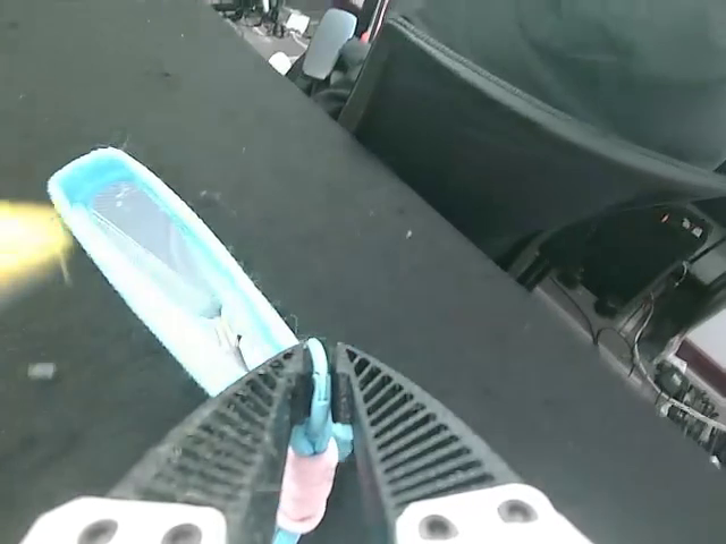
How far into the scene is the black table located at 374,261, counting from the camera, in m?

0.450 m

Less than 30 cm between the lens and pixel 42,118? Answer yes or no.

no

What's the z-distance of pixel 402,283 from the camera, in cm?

44.2 cm

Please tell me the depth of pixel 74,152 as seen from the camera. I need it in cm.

42.3 cm

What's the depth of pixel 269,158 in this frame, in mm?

496 mm

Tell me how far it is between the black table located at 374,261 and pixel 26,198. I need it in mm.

271 mm

